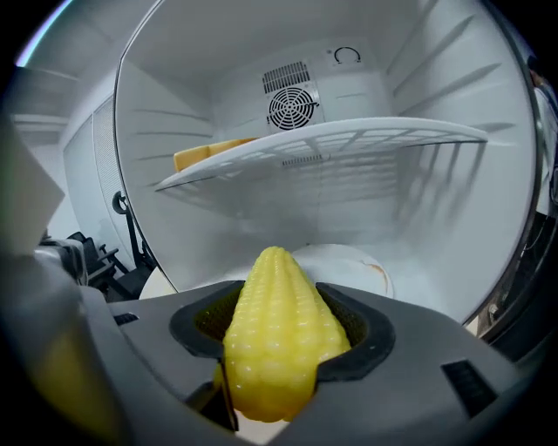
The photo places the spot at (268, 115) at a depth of 8.2 inches.
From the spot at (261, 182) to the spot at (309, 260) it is 7.2 inches.
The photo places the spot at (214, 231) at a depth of 10.0 inches.
